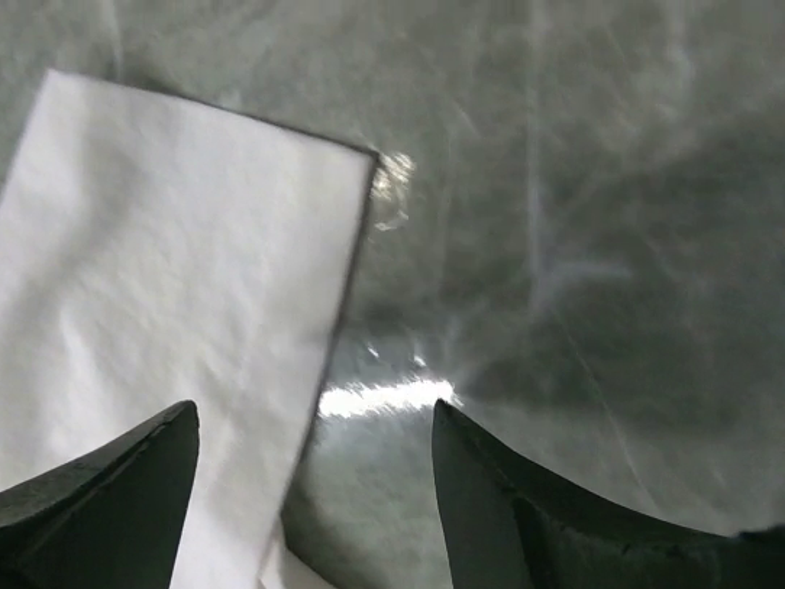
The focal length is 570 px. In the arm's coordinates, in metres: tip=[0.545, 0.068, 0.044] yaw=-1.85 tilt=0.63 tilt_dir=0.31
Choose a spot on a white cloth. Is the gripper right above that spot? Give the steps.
White cloth: pixel (168, 249)
Spot straight below the gripper: (347, 379)
Error right in the picture ≈ -0.059 m
Error up in the picture ≈ 0.035 m
Picture right, in the arm's axes = (cos(yaw), sin(yaw)) = (cos(-1.85), sin(-1.85)) = (-0.276, -0.961)
Picture up, in the arm's axes = (-sin(yaw), cos(yaw)) = (0.961, -0.276)
Move = error right × picture right + error up × picture up = -0.059 × (-0.276, -0.961) + 0.035 × (0.961, -0.276) = (0.050, 0.047) m
Goal = tip + move = (0.545, 0.068) + (0.050, 0.047) = (0.595, 0.115) m
Distance to move = √(0.050² + 0.047²) = 0.069 m
Lined up (within 0.02 m)? 0.069 ≥ 0.02, so no
